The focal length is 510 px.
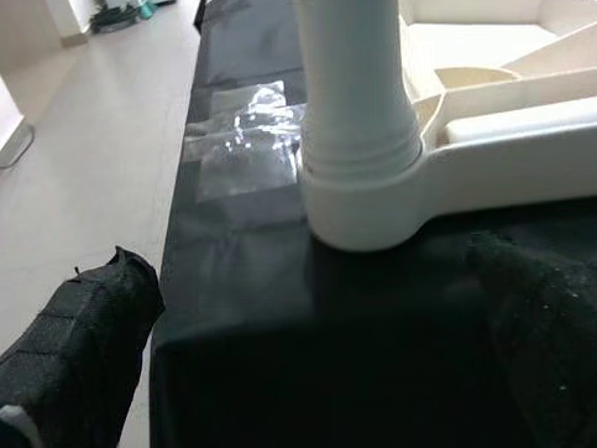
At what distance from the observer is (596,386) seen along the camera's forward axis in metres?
0.068

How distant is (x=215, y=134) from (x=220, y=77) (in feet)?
0.359

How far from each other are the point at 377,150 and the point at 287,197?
8.6 centimetres

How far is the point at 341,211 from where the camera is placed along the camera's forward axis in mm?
214

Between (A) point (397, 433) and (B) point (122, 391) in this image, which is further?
(A) point (397, 433)

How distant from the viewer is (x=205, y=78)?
0.440 metres

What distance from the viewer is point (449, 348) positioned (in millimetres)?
201

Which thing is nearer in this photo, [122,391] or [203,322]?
[122,391]

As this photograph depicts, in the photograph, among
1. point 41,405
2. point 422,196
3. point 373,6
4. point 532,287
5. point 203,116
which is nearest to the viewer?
point 41,405

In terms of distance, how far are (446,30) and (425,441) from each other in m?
0.348

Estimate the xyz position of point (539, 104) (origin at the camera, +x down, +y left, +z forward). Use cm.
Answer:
(-5.7, -11.5, 24.5)

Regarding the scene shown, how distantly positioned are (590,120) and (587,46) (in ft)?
0.424

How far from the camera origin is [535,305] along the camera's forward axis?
0.082m

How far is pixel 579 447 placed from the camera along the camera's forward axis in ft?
0.235

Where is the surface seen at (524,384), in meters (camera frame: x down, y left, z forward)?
(0.027, -0.038, 0.086)

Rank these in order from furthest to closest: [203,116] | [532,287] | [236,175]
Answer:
[203,116] > [236,175] > [532,287]

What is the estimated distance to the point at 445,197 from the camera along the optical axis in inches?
8.87

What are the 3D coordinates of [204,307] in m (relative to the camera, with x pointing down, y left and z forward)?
(0.036, 0.040, 0.214)

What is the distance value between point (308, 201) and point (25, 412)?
17.4cm

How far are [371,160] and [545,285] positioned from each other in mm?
123

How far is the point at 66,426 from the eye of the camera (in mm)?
65

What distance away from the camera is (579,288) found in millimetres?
76
